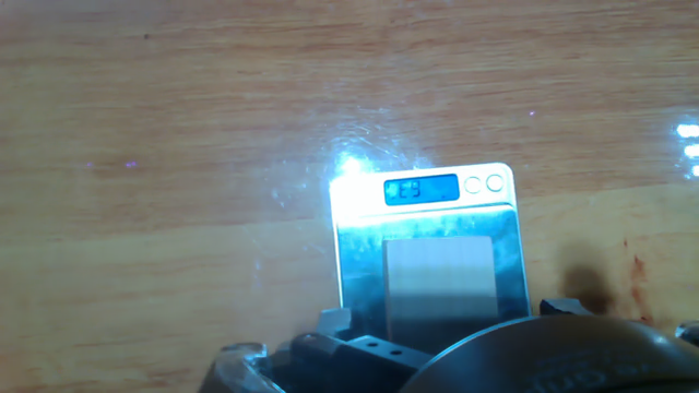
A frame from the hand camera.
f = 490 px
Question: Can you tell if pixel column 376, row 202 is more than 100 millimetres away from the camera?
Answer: yes

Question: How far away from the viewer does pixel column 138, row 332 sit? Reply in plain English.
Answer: The depth of pixel column 138, row 332 is 291 millimetres.

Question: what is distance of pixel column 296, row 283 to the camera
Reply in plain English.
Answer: From the viewpoint of this photo, pixel column 296, row 283 is 292 millimetres away.

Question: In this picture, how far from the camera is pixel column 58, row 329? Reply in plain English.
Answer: From the look of it, pixel column 58, row 329 is 292 millimetres from the camera.

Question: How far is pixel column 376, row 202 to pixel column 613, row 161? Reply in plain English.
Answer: Measured in 3D, the distance from pixel column 376, row 202 to pixel column 613, row 161 is 144 millimetres.

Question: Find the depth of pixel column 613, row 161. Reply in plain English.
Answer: Pixel column 613, row 161 is at a depth of 296 millimetres.

